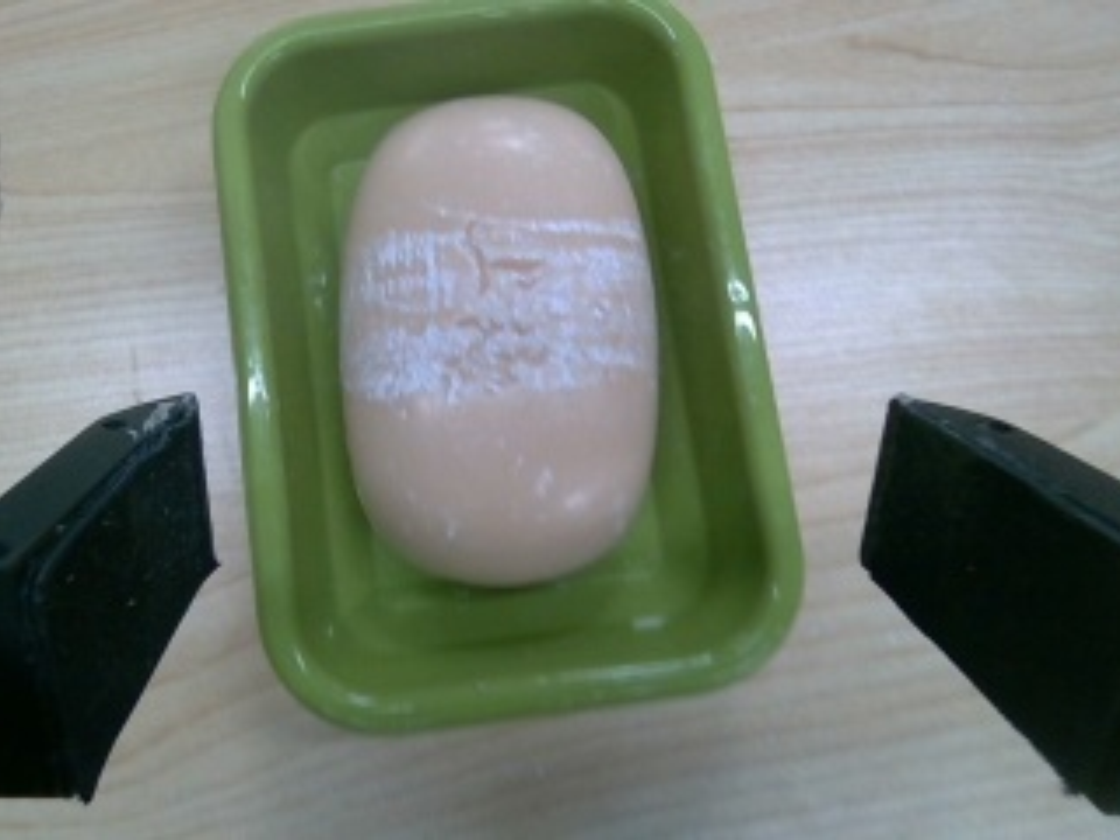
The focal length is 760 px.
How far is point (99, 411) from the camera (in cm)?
16.8
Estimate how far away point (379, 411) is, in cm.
13.0
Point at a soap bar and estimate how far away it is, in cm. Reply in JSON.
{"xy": [498, 288], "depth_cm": 13.0}
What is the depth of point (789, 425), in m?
0.165
